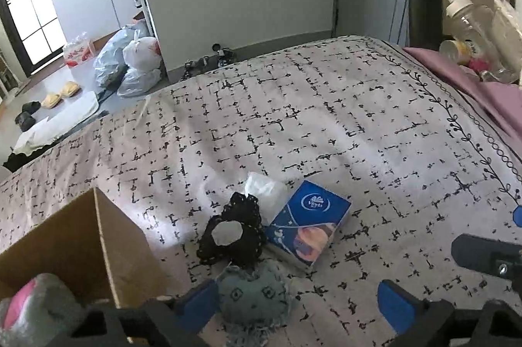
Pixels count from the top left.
Q1. In the camera view, does sliding the blue tissue pack away from the plastic bottle at pixel (470,20) mean moving it right or left? Answer in JSON.
A1. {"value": "left"}

Q2. Turn the photo upside down with a half-turn. Is the blue tissue pack then to the right or left of the plastic bottle at pixel (470,20)? Answer in JSON.
A2. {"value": "right"}

Q3. If the photo is rotated 90 degrees clockwise, which ends up farther right: the plastic bottle at pixel (470,20) or the blue tissue pack? Answer in JSON.
A3. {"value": "the plastic bottle"}

Q4. If the blue tissue pack were put where the plastic bottle at pixel (470,20) is and the plastic bottle at pixel (470,20) where the blue tissue pack is, would the plastic bottle at pixel (470,20) be moving away from the camera? Answer in JSON.
A4. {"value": "no"}

